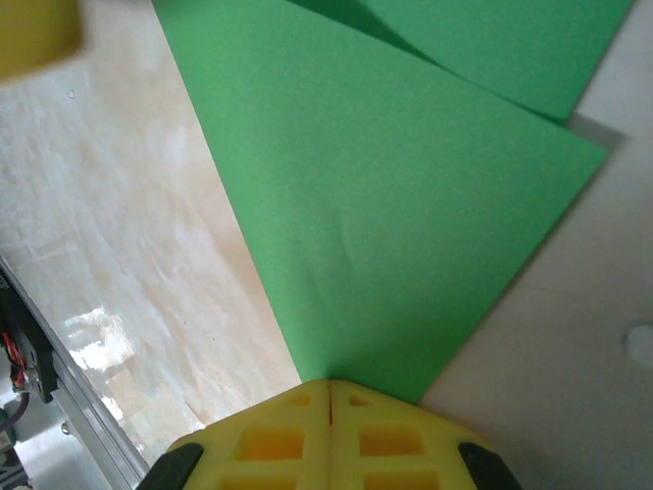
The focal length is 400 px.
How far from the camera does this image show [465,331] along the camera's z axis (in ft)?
0.218

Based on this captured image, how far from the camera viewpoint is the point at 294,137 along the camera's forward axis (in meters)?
0.078

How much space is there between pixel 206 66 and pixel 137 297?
0.101m

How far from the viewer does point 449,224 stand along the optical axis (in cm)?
6.3

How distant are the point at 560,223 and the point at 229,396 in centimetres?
11.1

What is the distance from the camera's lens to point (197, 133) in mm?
102

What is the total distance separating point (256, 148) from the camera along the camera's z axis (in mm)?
86

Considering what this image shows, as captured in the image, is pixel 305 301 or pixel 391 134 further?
pixel 305 301

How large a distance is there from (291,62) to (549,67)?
0.143 ft

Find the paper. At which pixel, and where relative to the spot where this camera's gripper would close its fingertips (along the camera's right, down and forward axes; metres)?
(408,204), offset (0.013, -0.043, -0.027)

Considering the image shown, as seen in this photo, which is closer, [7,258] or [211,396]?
[211,396]

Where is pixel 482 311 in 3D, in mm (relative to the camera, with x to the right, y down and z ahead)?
(25, 10, 64)

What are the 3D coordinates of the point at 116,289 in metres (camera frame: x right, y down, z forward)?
(-0.089, 0.017, 0.169)

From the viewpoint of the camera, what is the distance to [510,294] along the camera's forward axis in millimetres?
61

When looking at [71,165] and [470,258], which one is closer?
[470,258]

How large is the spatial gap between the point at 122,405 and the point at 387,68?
0.218 m

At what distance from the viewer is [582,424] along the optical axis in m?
0.059

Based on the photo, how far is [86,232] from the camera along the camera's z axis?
17.4 cm
